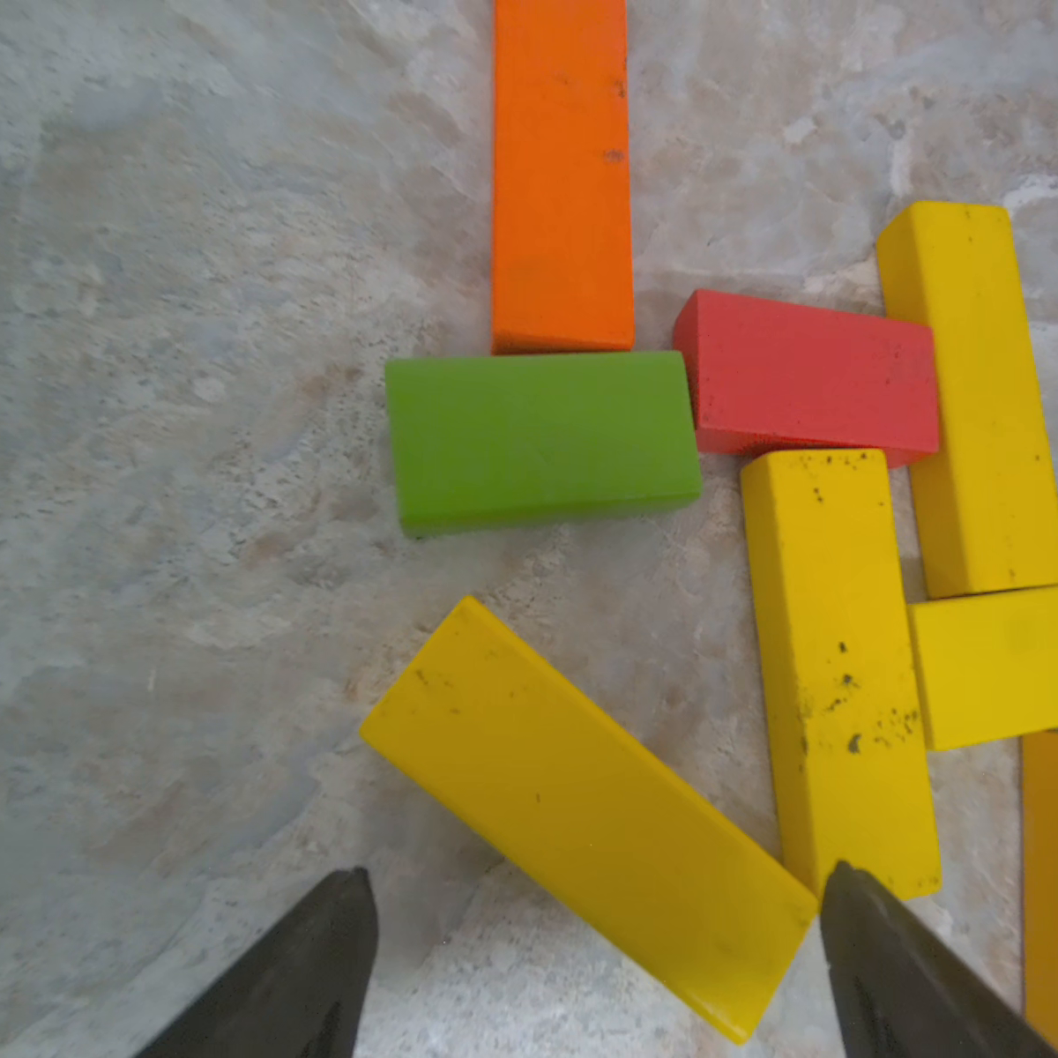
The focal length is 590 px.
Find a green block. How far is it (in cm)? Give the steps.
Pixel: (544, 439)
Endpoints: (392, 450), (692, 417)
Size in pixels = √((692 − 392)² + (450 − 417)²) = 302 px
Actual size ≈ 5.8 cm
Depth = focal length × actual size / size in pixels = 590 × 5.8 / 302 = 11.3 cm
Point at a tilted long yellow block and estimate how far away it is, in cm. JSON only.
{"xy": [584, 816], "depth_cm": 10.4}
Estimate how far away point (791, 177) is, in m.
0.15
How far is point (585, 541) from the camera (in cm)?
12.6
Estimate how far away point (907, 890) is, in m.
0.12
